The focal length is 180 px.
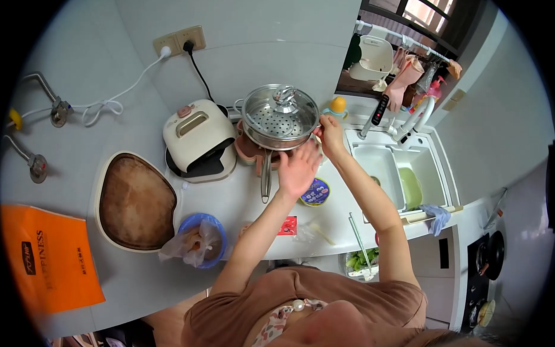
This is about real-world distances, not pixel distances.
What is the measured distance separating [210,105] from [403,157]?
1290 mm

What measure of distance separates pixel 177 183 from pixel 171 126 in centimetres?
24.3

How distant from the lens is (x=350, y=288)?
0.264 metres

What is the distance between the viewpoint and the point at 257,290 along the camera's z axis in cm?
28.3

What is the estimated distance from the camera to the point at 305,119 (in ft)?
1.646

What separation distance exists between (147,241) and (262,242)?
1.221 ft

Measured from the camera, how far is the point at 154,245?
463mm

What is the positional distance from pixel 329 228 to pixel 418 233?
17.08 inches

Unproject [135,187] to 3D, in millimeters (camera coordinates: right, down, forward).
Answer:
(-419, 34, 420)

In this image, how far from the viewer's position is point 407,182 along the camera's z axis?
34.23 inches

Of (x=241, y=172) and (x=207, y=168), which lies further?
(x=241, y=172)

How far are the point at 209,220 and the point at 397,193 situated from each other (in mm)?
828

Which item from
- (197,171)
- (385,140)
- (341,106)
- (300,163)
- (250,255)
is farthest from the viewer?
(385,140)

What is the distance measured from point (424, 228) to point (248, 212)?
785 mm

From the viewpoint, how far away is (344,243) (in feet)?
1.977

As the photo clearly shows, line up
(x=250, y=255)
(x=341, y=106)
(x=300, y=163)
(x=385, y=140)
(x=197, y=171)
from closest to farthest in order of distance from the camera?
(x=250, y=255) < (x=300, y=163) < (x=197, y=171) < (x=341, y=106) < (x=385, y=140)

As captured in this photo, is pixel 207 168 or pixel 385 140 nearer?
pixel 207 168

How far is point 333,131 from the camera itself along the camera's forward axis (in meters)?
0.402

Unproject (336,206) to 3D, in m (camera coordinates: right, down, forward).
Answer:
(0.221, 0.121, 0.659)

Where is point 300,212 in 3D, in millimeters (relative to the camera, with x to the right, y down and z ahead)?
(82, 139, 649)

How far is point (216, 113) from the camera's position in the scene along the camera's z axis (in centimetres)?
57.5

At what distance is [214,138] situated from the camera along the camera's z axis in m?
0.523
